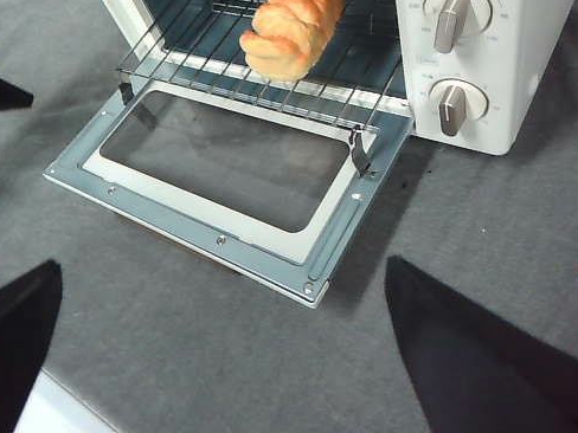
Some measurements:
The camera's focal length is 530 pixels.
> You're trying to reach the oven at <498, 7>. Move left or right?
right
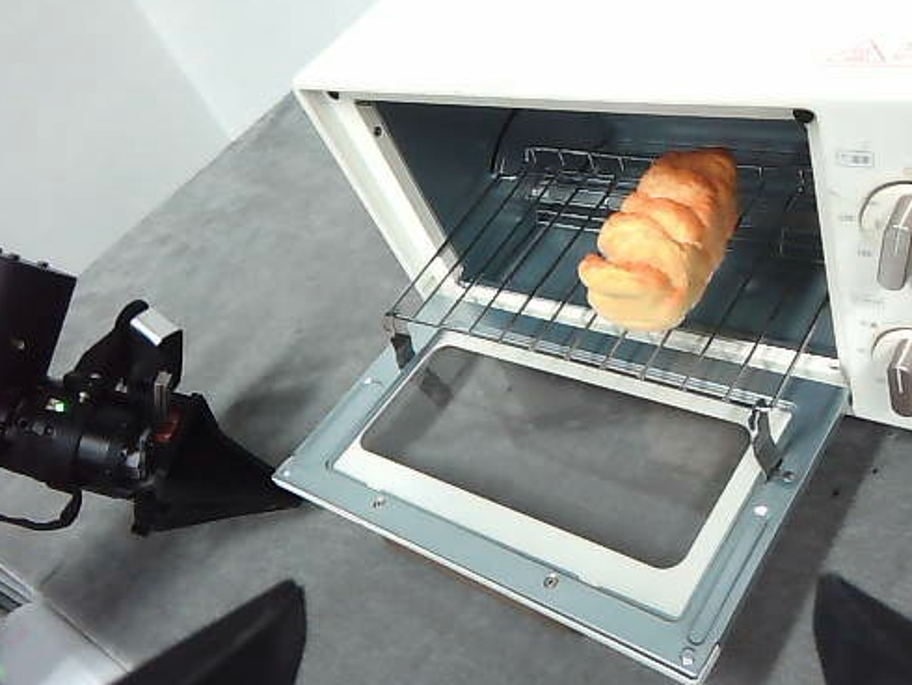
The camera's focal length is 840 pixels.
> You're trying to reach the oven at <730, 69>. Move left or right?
right
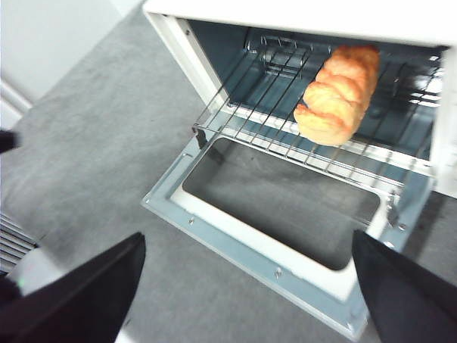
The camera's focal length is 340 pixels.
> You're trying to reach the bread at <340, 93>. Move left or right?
right
